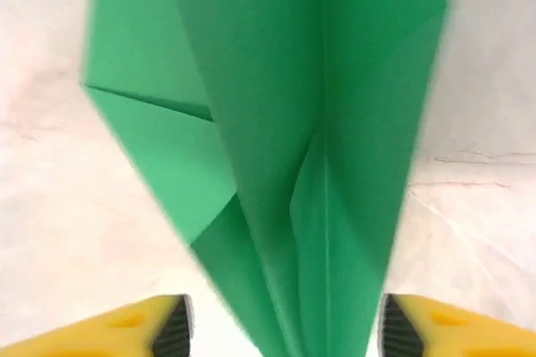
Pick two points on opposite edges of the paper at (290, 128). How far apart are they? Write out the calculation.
Real span ≈ 8.8 cm
Opposite edges: (99, 107), (413, 142)
Apparent span = sqrt((413 - 99)^2 + (142 - 107)^2) = 316 px
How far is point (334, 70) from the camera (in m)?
0.123
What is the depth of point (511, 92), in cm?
12.5
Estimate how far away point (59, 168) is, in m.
0.143
